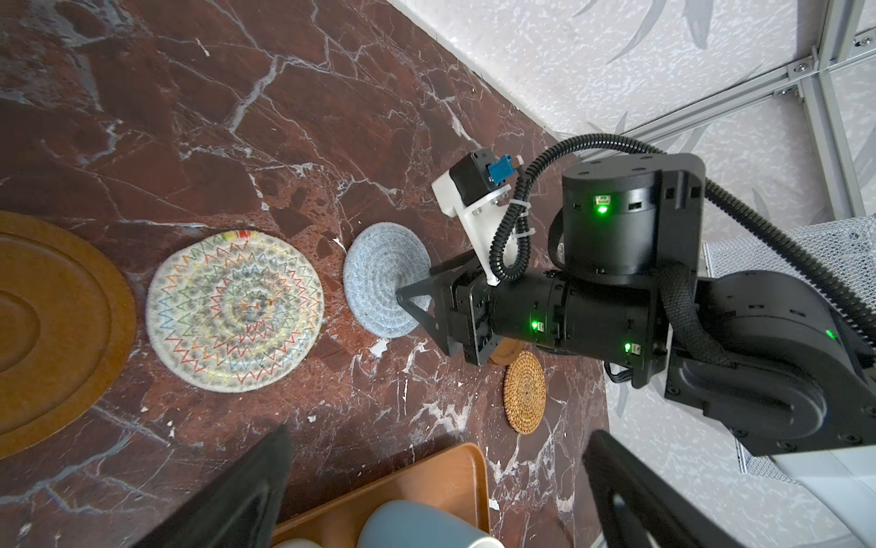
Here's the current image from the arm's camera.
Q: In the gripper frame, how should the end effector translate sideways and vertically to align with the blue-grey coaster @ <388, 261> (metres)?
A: The in-plane displacement from the gripper axis to the blue-grey coaster @ <388, 261> amounts to 0.045 metres to the left and 0.039 metres down.
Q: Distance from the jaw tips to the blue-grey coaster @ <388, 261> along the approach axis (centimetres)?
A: For the fingertips to be even with the blue-grey coaster @ <388, 261>, the arm must advance 21.5 centimetres.
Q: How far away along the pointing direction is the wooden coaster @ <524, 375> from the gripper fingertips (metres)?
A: Moving straight along its axis, the tool tip reaches the level of the wooden coaster @ <524, 375> after 0.274 metres.
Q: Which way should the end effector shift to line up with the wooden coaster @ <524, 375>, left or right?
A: With the gripper as reference, the wooden coaster @ <524, 375> sits to the right.
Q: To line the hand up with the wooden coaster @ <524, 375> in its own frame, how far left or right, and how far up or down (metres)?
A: To line the gripper up with the wooden coaster @ <524, 375> in its own frame, it should move 0.131 metres to the right and 0.236 metres down.
